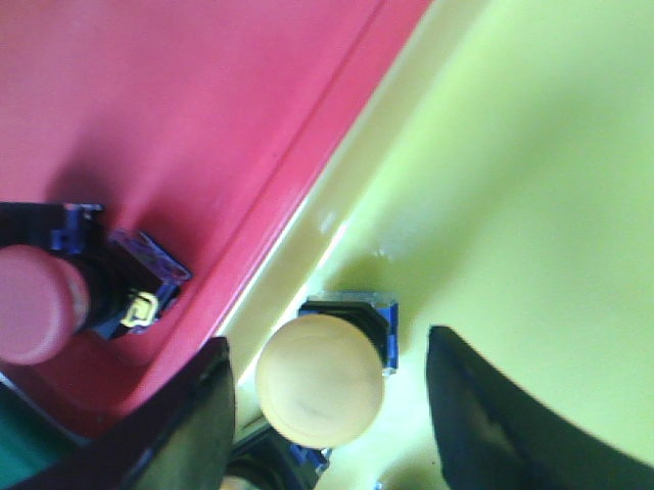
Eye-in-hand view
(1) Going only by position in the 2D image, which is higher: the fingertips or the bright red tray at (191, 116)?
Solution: The bright red tray at (191, 116) is higher in the 2D image.
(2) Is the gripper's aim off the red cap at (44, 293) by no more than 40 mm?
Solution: no
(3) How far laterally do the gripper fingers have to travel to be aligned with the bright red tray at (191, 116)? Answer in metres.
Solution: Best guess: 0.063 m left.
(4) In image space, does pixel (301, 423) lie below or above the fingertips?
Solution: Pixel (301, 423) appears below the fingertips in the image.
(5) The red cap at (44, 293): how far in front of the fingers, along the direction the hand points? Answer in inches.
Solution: 1.7 in forward.
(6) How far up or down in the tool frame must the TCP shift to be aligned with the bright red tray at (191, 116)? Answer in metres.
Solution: Move the gripper 0.040 m up.
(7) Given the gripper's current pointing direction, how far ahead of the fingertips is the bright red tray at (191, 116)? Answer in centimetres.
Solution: 13.2 cm in the pointing direction.
